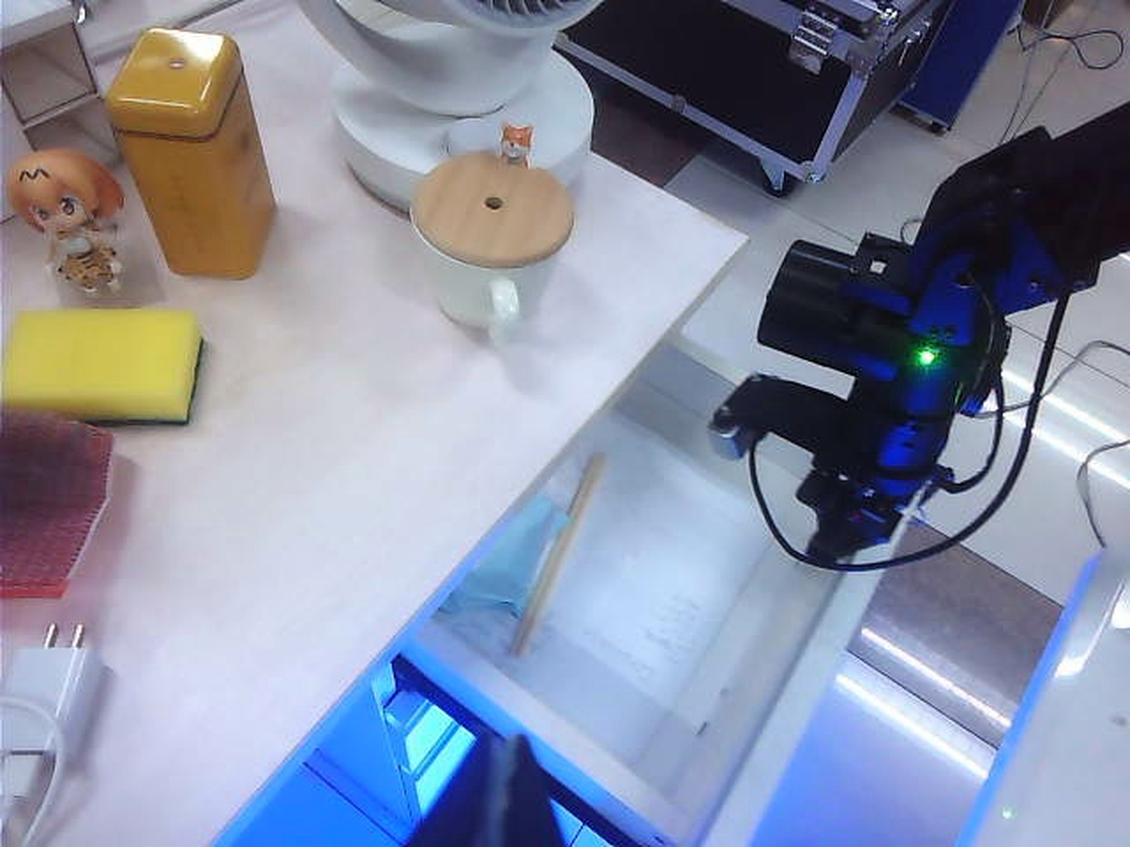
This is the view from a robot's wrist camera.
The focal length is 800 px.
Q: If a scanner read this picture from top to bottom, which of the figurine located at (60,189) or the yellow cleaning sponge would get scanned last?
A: The yellow cleaning sponge
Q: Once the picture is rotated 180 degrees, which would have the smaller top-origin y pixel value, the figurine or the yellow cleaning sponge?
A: The yellow cleaning sponge
